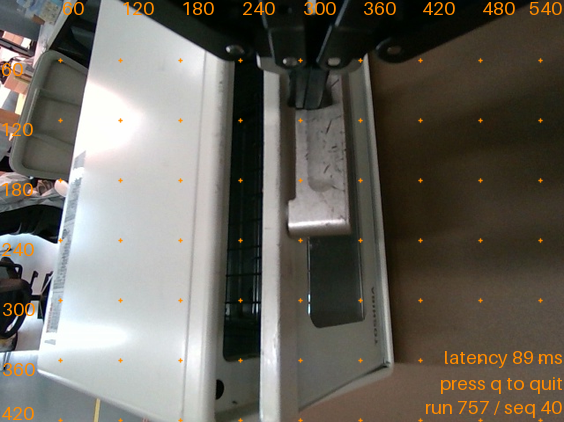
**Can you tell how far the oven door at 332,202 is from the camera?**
13.6 centimeters

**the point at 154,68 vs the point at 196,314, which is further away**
the point at 154,68

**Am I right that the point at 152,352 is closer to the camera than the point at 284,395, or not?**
nope

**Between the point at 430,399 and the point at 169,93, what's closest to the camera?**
the point at 169,93

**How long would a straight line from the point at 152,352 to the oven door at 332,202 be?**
10.7 centimeters

